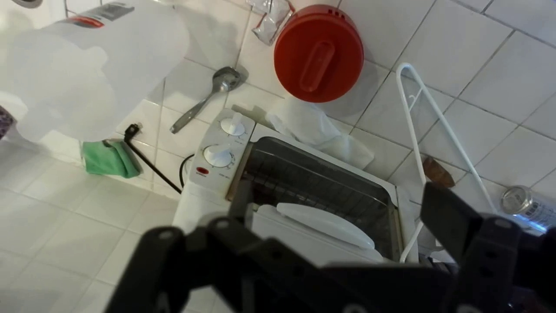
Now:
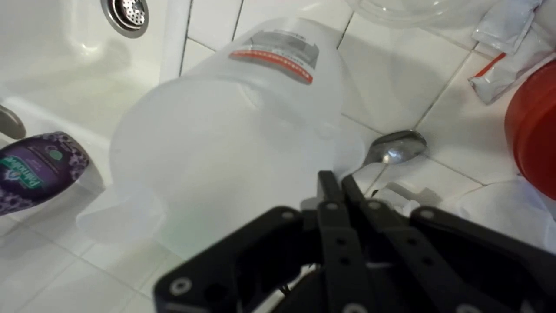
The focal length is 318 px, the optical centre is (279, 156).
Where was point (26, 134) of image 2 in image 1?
out of view
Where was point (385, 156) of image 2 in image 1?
[221, 86]
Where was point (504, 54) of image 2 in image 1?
[266, 12]
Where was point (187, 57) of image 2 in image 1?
hidden
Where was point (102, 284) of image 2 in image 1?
[42, 209]
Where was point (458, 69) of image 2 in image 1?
[247, 23]
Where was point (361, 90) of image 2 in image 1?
[196, 41]
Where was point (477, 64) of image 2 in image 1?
[256, 20]
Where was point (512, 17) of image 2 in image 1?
out of view
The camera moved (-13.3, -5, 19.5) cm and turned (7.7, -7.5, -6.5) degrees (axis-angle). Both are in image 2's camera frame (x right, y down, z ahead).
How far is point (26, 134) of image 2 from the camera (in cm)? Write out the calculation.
Match in image 1: out of view, so can't triangulate
Depth by eye ~ 58.0 cm
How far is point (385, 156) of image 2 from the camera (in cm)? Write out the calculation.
Match in image 1: (221, 86)
Lens distortion: small
Without the rotation = (221, 86) rotated by (-7.7, 7.5, 6.5) degrees = (270, 127)
Parallax in x = 270 - 385 = -115 px
Pixels from centre = 270 - 279 = -9 px
Depth = (focal length * move right - pixels from centre * move ahead) / parallax = (318 * (-13.3) - (-9) * 19.5) / (-115) = (-4229.4 - (-175.5)) / (-115) = -4053.9 / (-115) = 35.3 cm
